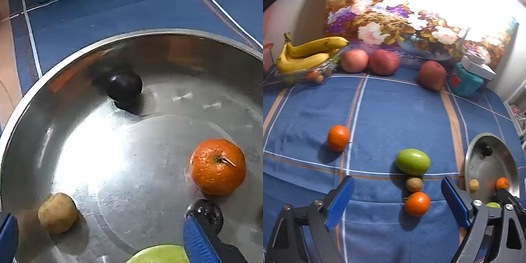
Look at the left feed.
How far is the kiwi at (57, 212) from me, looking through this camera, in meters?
The range from the camera to the kiwi at (57, 212) is 0.178 meters.
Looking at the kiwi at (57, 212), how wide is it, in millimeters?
The real width of the kiwi at (57, 212) is roughly 27 millimeters.
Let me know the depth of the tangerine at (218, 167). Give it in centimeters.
The distance from the camera to the tangerine at (218, 167) is 16.3 centimeters.
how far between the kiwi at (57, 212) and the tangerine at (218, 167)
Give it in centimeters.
The vector from the kiwi at (57, 212) to the tangerine at (218, 167) has a length of 10.3 centimeters.
